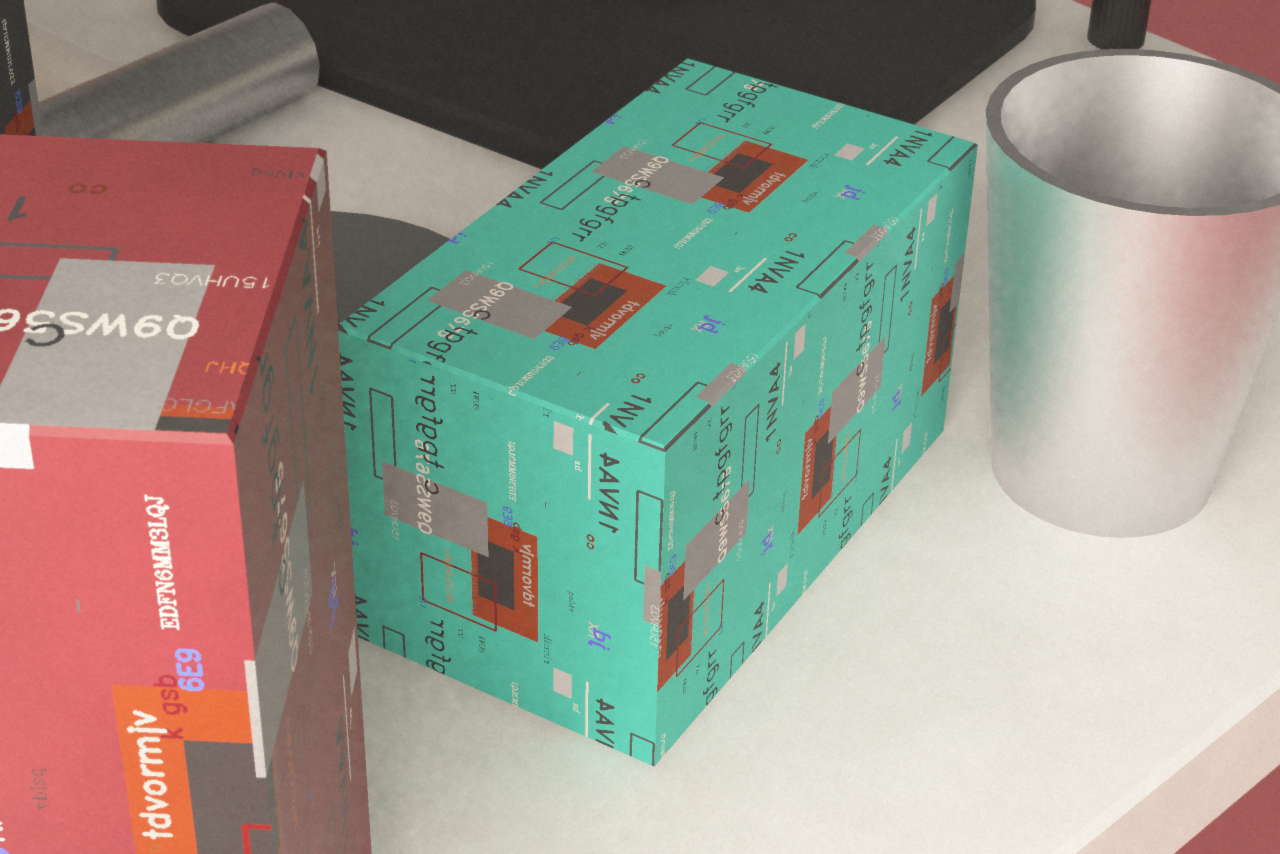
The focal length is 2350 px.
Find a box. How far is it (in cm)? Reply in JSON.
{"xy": [651, 398], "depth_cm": 40.4}
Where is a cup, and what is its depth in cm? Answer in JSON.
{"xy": [1127, 285], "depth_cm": 45.1}
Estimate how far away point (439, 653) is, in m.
0.452
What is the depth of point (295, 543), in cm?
28.0
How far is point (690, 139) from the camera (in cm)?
47.9
